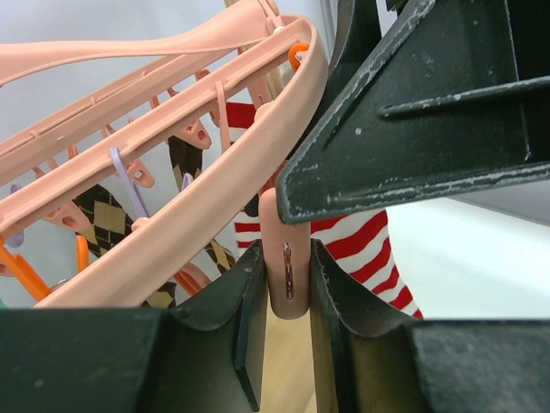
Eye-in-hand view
The distance between the lens and point (84, 24) is forty-one centimetres.
The distance between the lens and point (477, 306) is fifty centimetres.
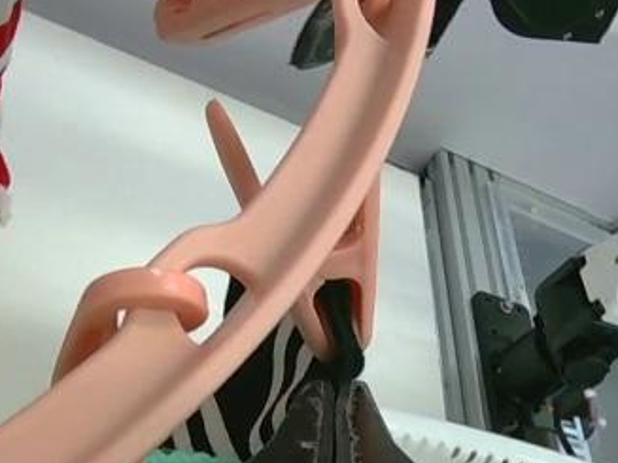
The distance between the lens and point (598, 68) is eighty-one centimetres.
The distance between the lens and point (467, 314) is seventy-three centimetres.
